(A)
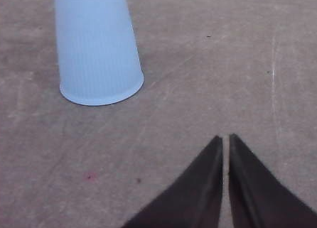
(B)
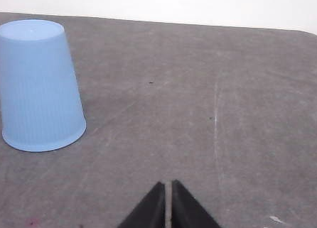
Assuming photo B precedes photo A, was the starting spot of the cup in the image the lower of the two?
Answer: yes
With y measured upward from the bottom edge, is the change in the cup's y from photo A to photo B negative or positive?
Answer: negative
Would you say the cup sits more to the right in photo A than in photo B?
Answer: yes
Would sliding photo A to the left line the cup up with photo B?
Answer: yes
